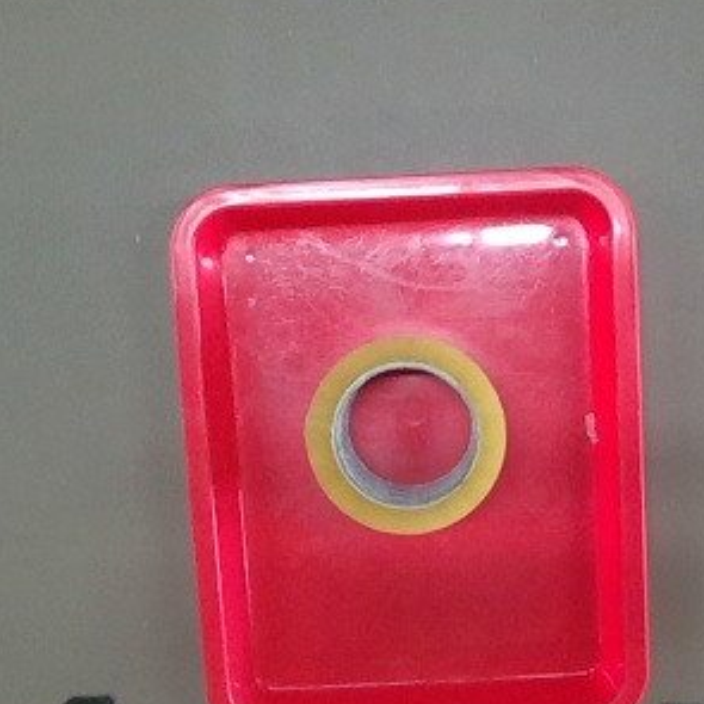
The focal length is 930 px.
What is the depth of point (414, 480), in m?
0.567
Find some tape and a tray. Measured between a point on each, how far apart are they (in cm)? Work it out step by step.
Tape: at (328, 442), depth: about 52.1 cm
Tray: at (404, 624), depth: about 57.5 cm
Gap across the image: about 12.3 cm
Depth gap = 57.5 - 52.1 = 5.4 cm
Straight-line distance = sqrt(gap across the image^2 + depth gap^2) = sqrt(12.3^2 + 5.4^2) = 13.4 cm
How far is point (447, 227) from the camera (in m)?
0.551
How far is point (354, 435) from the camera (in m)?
0.565
